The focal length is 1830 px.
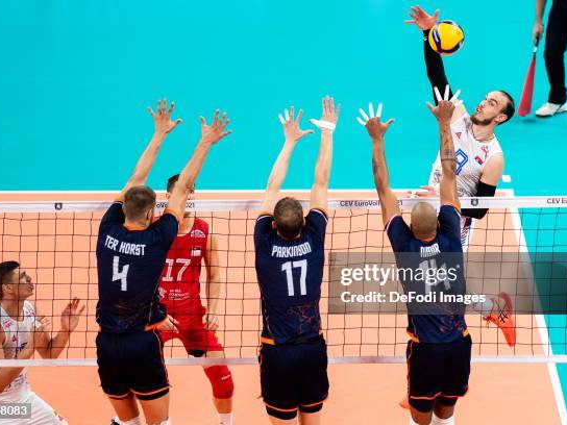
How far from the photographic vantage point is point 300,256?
48.7ft

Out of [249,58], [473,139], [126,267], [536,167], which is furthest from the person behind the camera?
[249,58]

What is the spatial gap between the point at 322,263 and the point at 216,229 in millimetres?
9299

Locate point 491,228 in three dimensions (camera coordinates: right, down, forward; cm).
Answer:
(274, 21, 2418)

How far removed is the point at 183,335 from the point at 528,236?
804 cm

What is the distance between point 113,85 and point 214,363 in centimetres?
1664

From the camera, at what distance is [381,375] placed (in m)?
19.9

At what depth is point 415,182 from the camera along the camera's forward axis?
27233mm

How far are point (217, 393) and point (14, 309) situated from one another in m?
2.42

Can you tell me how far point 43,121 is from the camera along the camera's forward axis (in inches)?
1234

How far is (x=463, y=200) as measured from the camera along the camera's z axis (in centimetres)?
1659

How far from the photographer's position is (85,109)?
104 ft

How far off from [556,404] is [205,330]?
3.95 metres

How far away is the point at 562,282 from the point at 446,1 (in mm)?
15765

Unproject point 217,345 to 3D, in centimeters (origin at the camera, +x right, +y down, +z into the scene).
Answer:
(-63, 126, 1739)

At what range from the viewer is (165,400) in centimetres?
1549

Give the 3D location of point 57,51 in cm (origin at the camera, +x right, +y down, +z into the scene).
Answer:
(-432, -308, 3503)

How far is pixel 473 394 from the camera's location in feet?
62.9

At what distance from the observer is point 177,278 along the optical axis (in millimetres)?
17572

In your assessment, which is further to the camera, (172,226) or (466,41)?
(466,41)

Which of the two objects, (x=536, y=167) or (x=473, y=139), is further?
(x=536, y=167)

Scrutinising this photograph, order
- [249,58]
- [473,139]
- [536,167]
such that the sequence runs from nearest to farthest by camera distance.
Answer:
[473,139], [536,167], [249,58]

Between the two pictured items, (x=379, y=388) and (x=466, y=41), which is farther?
(x=466, y=41)
